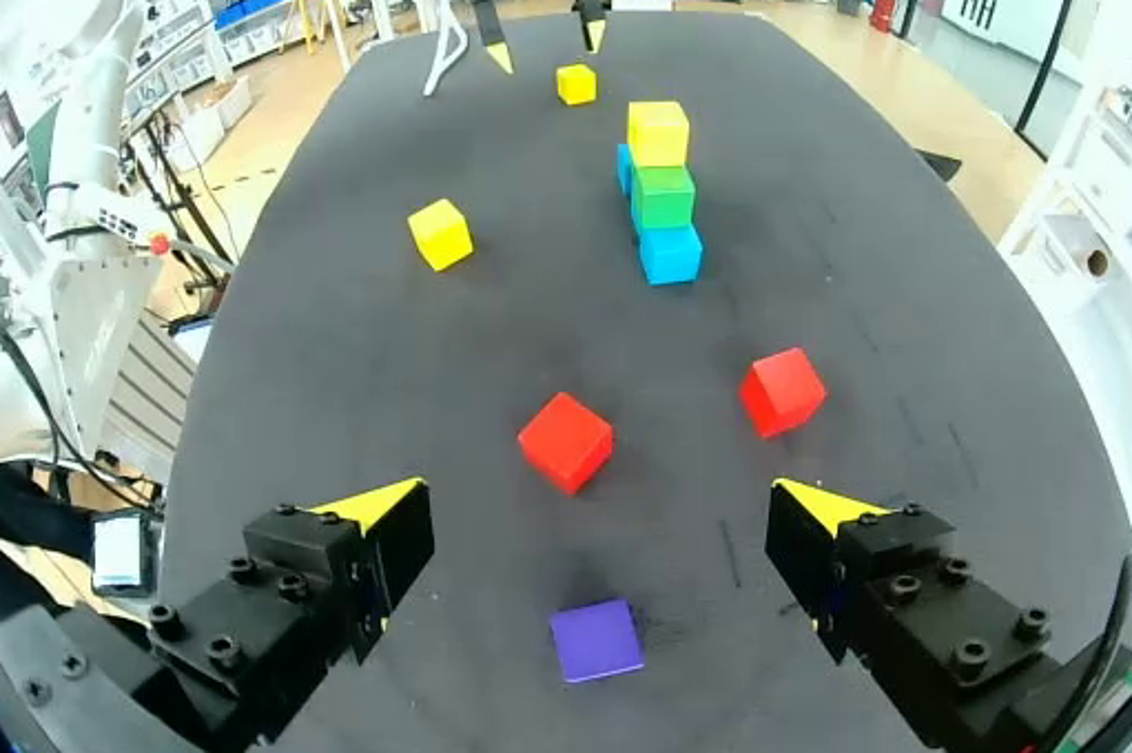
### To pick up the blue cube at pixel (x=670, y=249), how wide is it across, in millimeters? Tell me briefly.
roughly 36 mm

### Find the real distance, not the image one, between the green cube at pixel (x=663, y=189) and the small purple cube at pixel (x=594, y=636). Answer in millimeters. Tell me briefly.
225 mm or so.

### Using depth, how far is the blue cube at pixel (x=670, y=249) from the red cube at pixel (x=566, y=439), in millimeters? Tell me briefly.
Around 130 mm.

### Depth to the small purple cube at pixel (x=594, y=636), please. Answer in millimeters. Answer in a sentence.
The camera is 147 mm from the small purple cube at pixel (x=594, y=636).

